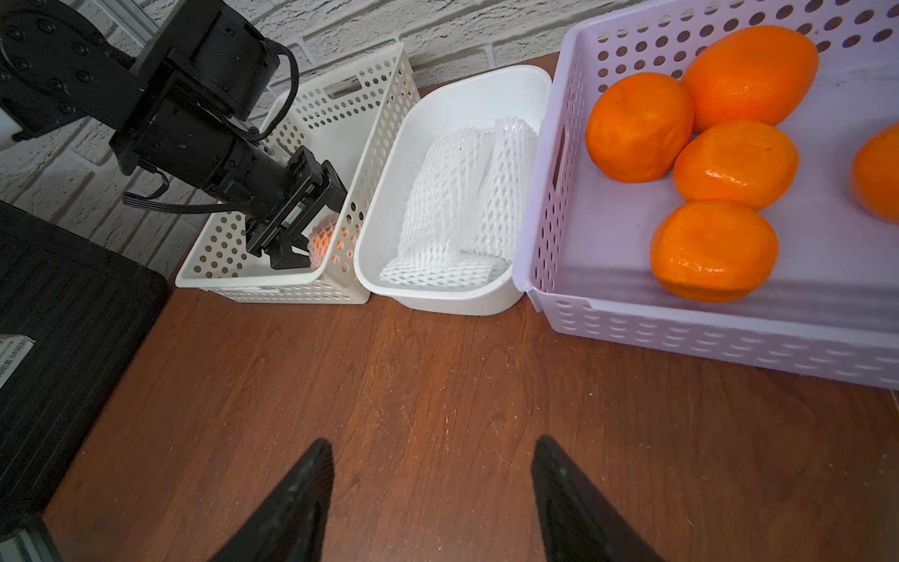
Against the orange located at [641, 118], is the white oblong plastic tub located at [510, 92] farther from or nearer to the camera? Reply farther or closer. farther
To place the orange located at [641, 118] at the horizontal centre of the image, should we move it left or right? left
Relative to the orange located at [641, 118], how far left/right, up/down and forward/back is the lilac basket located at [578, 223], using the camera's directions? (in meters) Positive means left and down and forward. [+0.022, +0.063, +0.050]
